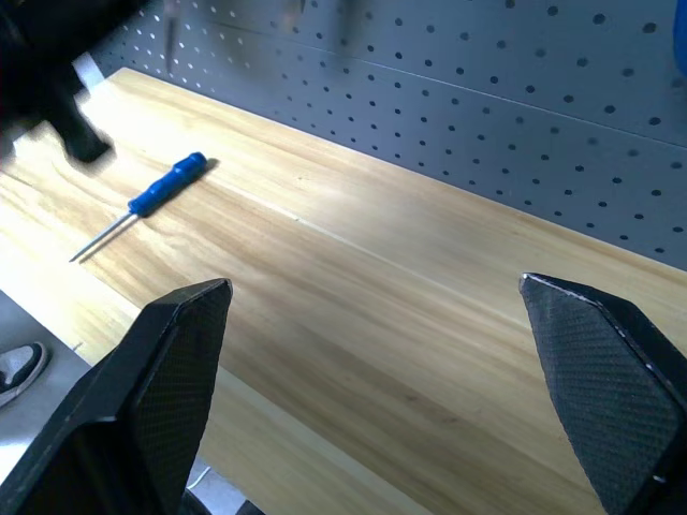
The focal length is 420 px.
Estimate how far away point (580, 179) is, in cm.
32.3
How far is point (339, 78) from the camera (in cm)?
38.7
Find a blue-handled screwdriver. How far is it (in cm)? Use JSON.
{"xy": [189, 168], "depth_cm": 41.0}
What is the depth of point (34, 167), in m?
0.466
